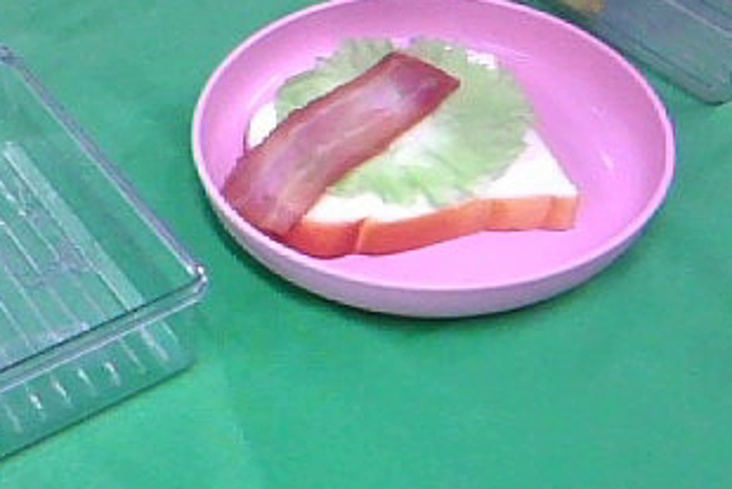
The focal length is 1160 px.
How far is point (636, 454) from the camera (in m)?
0.438
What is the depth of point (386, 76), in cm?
54.2
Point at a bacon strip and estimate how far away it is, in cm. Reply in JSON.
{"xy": [360, 116], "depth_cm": 52.3}
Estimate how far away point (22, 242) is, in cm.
52.2
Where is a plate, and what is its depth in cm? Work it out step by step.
Location: (600, 116)
Endpoints: (194, 153), (674, 153)
Apparent size = 674 - 194 = 480 px
Physical size ≈ 20.8 cm
Distance = focal length × physical size / apparent size = 1160 × 20.8 / 480 = 50.3 cm
